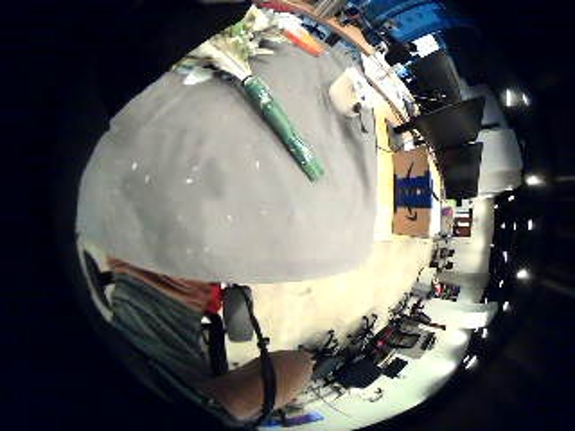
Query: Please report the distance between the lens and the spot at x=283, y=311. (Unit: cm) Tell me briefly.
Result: Roughly 99.7 cm from the viewpoint.
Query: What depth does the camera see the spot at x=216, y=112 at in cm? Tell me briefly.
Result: Roughly 19.3 cm.
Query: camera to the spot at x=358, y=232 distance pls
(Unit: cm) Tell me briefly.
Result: About 33.8 cm.
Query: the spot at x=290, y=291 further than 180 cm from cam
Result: no
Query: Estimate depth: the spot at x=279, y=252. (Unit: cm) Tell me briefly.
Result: I'd estimate 23.3 cm.
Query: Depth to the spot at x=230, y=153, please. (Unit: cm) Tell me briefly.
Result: The camera is 20.4 cm from the spot at x=230, y=153.
